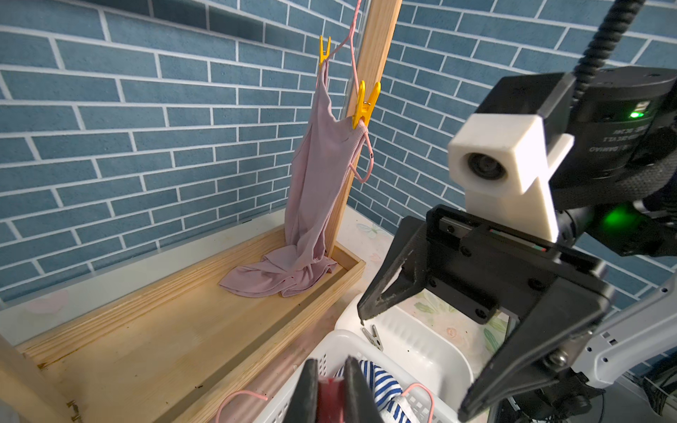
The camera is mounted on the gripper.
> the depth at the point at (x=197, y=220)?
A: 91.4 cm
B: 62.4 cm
B
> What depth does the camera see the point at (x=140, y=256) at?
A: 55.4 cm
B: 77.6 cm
A
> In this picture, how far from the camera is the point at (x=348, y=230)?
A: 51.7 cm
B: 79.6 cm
B
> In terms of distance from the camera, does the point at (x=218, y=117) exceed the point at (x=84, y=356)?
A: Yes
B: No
A
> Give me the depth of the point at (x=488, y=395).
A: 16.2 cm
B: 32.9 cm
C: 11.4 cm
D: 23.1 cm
C
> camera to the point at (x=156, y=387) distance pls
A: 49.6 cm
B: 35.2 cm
B
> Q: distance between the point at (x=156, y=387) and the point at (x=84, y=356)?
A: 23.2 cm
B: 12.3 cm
B
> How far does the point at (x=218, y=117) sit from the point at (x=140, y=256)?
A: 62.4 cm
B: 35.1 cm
B
